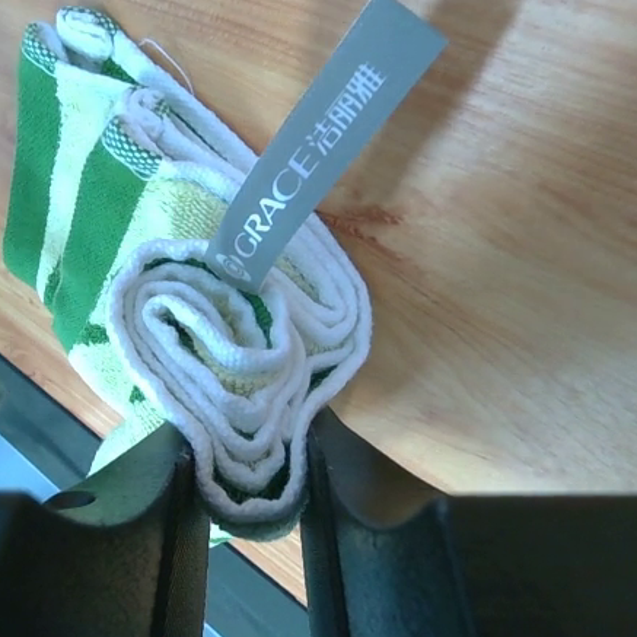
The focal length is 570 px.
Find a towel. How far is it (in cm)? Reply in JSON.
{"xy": [129, 174], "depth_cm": 12.6}
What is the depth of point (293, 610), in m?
0.265
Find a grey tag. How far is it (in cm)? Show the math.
Location: (388, 47)
Opposite edges: (216, 273), (414, 15)
Size in pixels = √((414 − 216)² + (273 − 15)²) = 325 px
Physical size ≈ 5.3 cm
Distance from the camera = focal length × physical size / size in pixels = 570 × 5.3 / 325 = 9.3 cm
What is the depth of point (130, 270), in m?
0.108
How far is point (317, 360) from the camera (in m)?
0.116
